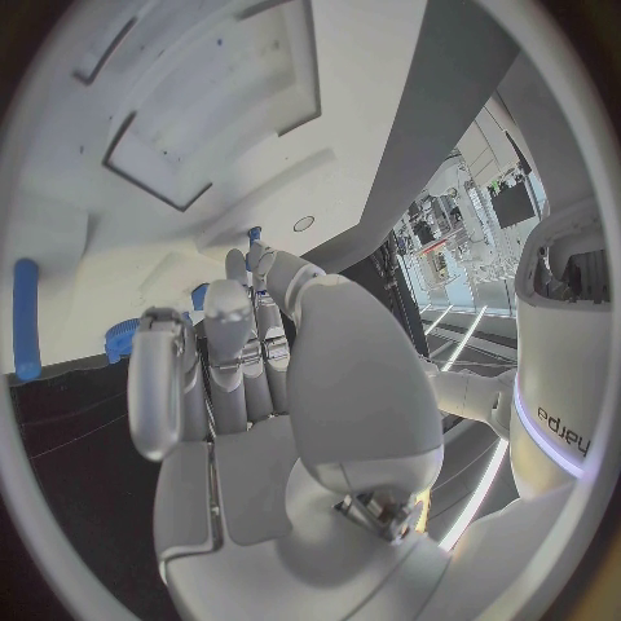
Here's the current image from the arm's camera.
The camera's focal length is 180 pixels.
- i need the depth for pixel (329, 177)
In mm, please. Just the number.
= 122
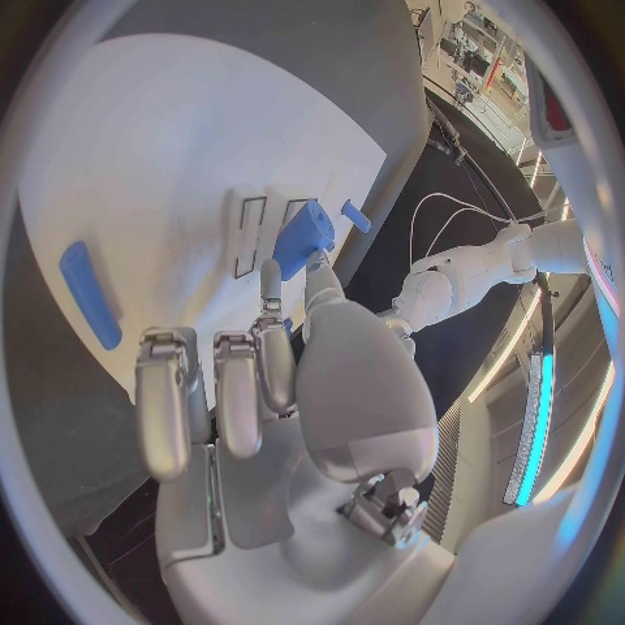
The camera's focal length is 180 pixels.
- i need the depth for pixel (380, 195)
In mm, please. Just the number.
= 360
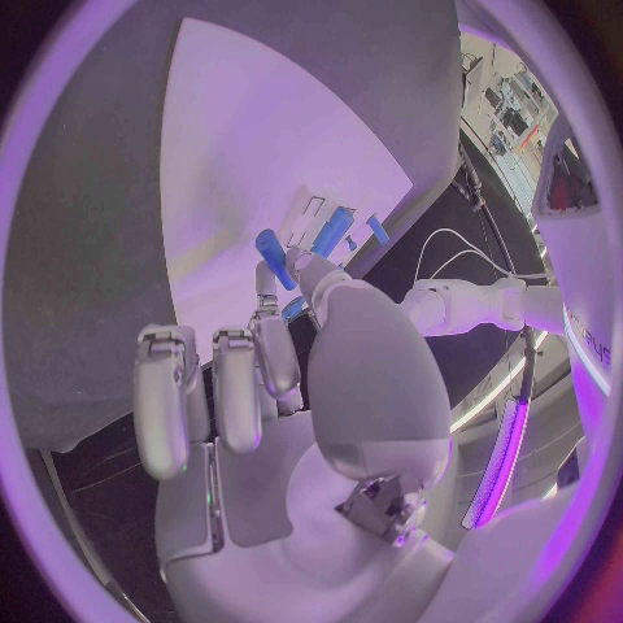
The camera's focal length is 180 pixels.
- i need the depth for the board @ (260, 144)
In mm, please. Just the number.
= 90
